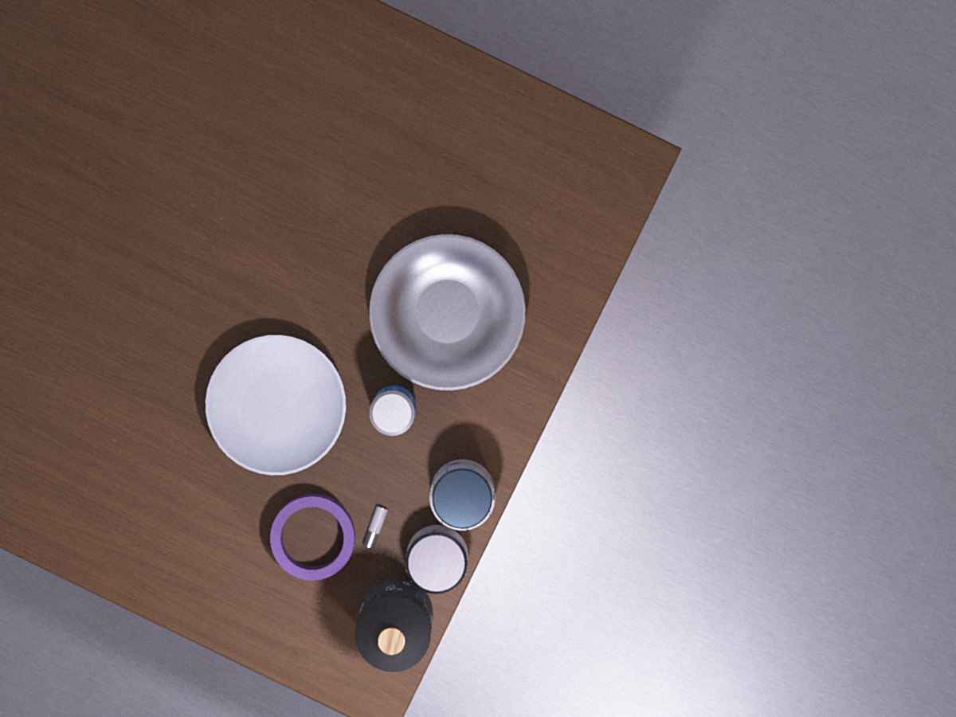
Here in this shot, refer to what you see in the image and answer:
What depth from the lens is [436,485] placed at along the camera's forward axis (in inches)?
195.02

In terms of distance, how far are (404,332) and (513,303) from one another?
0.449ft

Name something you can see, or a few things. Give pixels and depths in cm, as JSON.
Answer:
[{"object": "jar", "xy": [462, 495], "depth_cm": 495.4}, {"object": "bottle", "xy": [394, 625], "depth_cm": 480.3}]

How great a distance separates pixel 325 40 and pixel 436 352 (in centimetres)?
39.9

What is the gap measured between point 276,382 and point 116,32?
0.46 m

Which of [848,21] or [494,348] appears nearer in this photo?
[494,348]

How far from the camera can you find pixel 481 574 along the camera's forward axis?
593.5 centimetres

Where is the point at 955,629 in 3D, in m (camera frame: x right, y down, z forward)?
(0.673, 0.382, 5.938)

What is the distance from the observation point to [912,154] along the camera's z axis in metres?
5.91

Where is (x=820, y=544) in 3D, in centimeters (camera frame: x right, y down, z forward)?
(48.3, 26.2, 593.3)

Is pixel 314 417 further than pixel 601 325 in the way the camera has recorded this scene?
No

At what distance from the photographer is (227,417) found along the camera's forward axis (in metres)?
5.07

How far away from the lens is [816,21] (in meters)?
5.90

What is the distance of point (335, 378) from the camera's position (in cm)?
504.7

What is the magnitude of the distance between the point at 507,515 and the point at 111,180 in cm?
108.0

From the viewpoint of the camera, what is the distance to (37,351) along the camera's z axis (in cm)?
507.8

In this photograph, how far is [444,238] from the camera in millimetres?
5032
